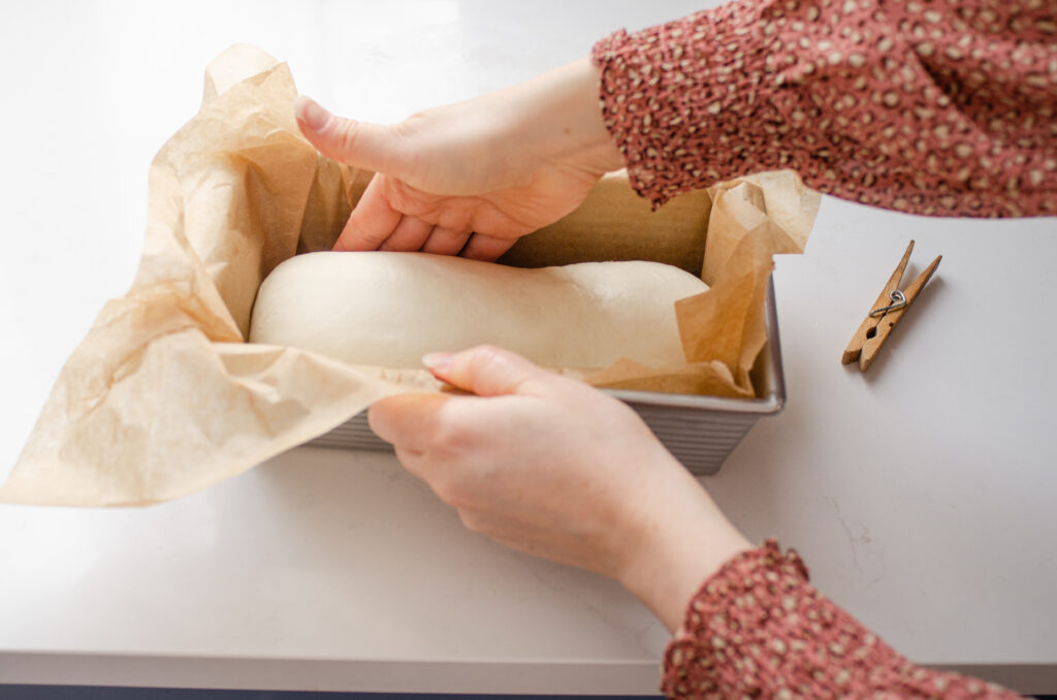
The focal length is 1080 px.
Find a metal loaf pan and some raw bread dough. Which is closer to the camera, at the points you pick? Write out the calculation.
Metal loaf pan: at (661, 411), depth ≈ 44.5 cm
Raw bread dough: at (472, 309), depth ≈ 51.6 cm
Compare the depths: 44.5 < 51.6
Closer to the camera: metal loaf pan
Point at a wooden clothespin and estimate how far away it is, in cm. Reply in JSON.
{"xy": [886, 313], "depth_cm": 55.8}
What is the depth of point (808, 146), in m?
0.448
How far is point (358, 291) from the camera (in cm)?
50.7
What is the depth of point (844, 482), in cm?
51.0
